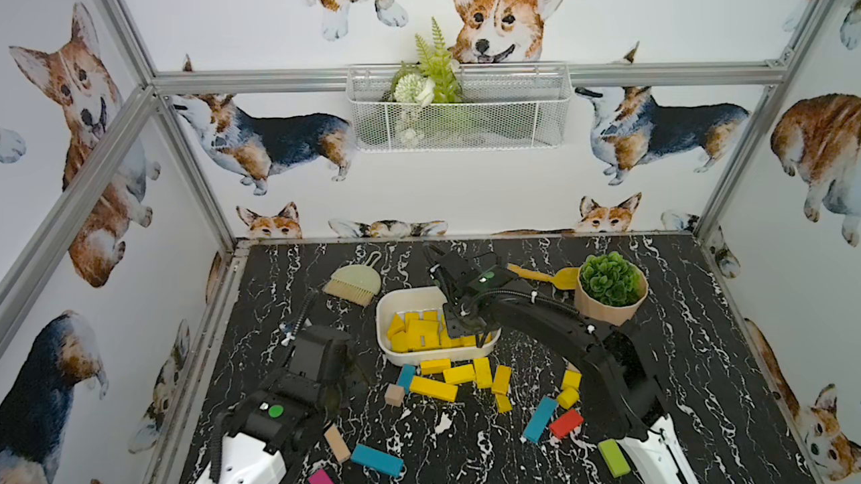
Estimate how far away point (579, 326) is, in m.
0.65
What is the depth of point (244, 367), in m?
1.01
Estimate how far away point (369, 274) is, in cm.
117.4
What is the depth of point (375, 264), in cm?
119.2
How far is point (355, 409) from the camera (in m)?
0.95
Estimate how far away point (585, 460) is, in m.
0.89
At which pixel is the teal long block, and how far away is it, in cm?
(381, 461), 88.0 cm
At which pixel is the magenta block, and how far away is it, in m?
(320, 481), 0.861 m
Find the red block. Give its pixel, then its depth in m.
(564, 426), 0.927 m
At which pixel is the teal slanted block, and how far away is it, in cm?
(539, 418), 92.9 cm
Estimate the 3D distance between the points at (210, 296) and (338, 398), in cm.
68.4
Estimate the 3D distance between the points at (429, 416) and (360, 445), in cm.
13.8
